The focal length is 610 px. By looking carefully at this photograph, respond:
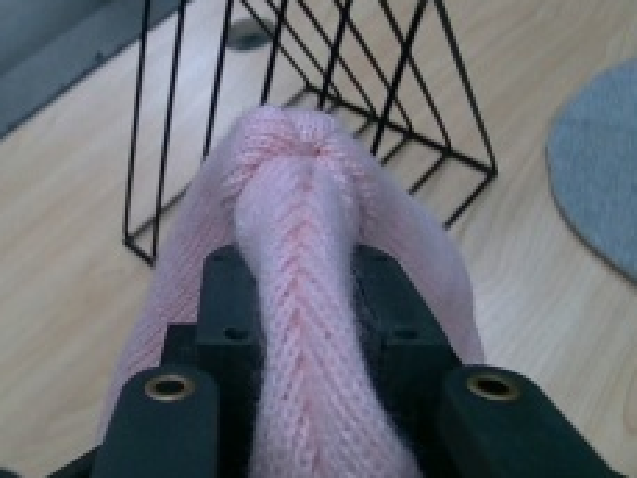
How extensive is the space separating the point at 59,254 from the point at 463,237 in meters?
0.26

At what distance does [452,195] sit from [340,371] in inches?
13.11

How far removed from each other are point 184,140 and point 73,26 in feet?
4.59

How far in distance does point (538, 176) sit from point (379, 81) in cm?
13.9

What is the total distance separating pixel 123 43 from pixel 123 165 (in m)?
1.26

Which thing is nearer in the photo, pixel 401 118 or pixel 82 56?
pixel 401 118

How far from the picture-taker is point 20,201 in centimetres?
42.5

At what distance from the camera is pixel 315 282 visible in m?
0.09

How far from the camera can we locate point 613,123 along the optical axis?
42.2cm

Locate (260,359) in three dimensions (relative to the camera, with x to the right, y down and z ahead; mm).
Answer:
(-8, 16, 81)

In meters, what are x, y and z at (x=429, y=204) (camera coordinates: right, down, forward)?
(0.069, -0.022, 0.396)

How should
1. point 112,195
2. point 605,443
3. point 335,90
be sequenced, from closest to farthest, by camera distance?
point 605,443
point 112,195
point 335,90

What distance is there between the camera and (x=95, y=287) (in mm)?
374

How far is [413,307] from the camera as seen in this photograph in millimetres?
90

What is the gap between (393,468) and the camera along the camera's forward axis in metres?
0.07

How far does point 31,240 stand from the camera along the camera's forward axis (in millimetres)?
401

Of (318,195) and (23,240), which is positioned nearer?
(318,195)

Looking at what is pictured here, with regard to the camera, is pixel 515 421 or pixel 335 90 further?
pixel 335 90

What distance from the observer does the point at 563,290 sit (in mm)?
353

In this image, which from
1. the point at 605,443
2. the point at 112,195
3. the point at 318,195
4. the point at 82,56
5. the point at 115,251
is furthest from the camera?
the point at 82,56

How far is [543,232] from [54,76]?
4.699 feet

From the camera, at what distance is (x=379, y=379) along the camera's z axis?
84 millimetres

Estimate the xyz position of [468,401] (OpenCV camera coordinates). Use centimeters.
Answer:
(1.7, 1.9, 7.3)
